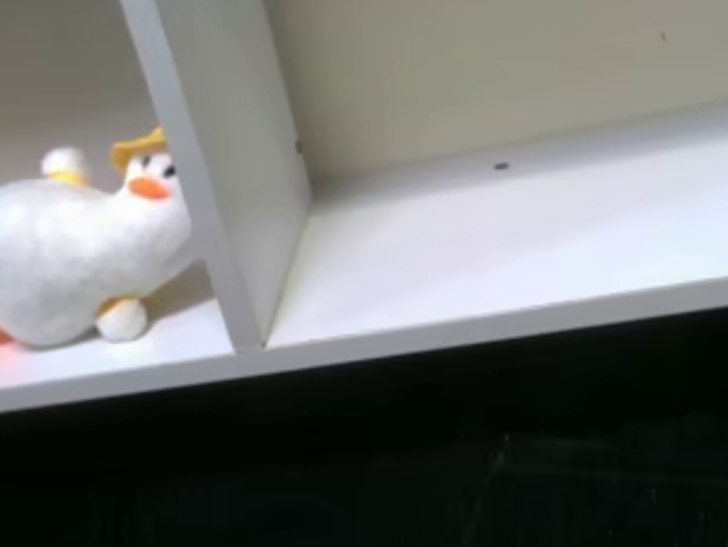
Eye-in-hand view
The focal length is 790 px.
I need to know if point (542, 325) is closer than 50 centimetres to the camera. yes
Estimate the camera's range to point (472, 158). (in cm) I'd estimate 47.6 centimetres.
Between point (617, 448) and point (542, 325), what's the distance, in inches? Straight line: 3.3 inches.
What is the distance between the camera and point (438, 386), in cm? Estimated at 42.0 centimetres.
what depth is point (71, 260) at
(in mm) About 336 millimetres.
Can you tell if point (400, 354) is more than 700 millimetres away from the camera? no
